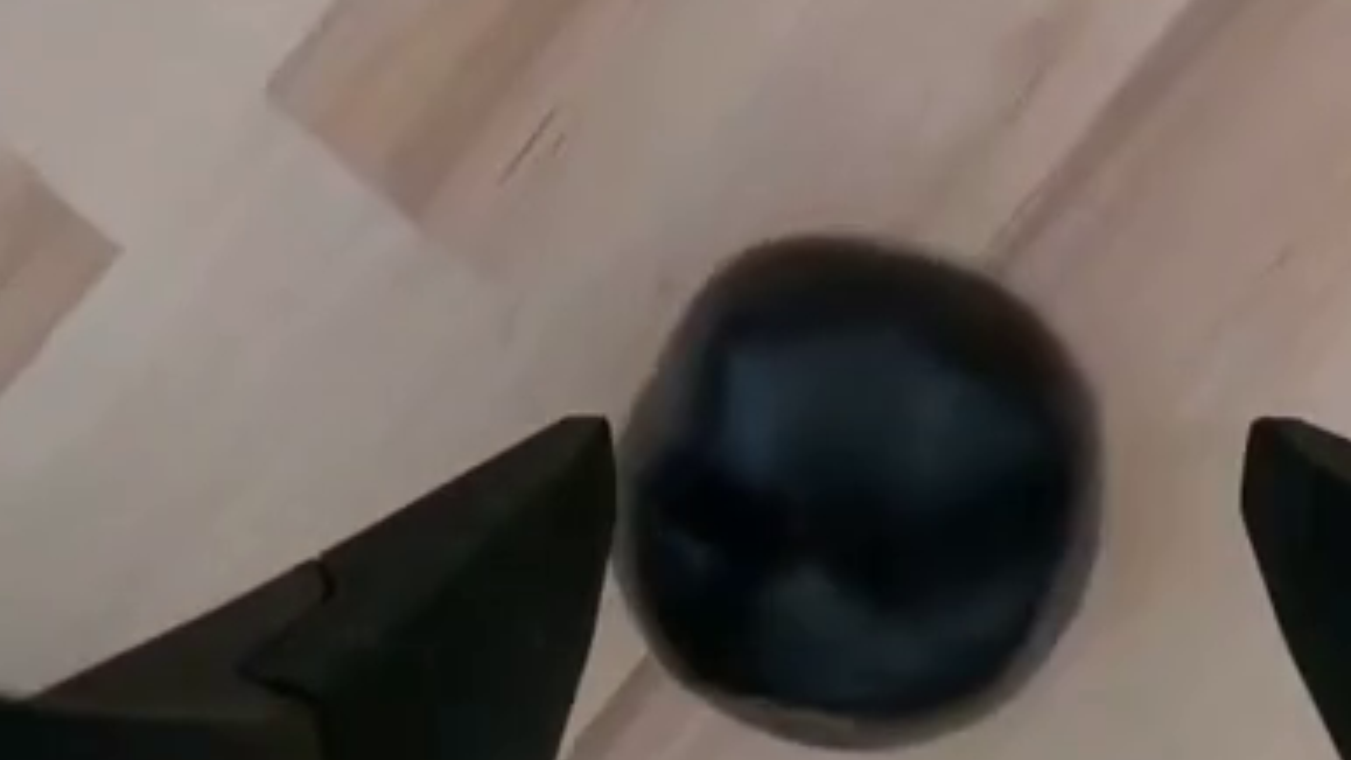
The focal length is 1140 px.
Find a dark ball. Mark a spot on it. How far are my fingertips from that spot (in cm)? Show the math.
Where the fingertips would meet: pixel (940, 480), depth ≈ 11.0 cm
Dark ball: pixel (855, 481), depth ≈ 11.8 cm
Ahead = object depth - fingertip depth = 11.8 - 11.0 = 0.8 cm
Right of the fingertips ≈ -0.8 cm
Down from the fingertips ≈ 0.2 cm
Straight-line distance = √(ahead² + right² + down²) = √(0.8² + (-0.8)² + 0.2²) = 1.1 cm
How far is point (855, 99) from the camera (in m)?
0.158
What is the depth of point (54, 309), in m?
0.158
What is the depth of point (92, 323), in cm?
15.8
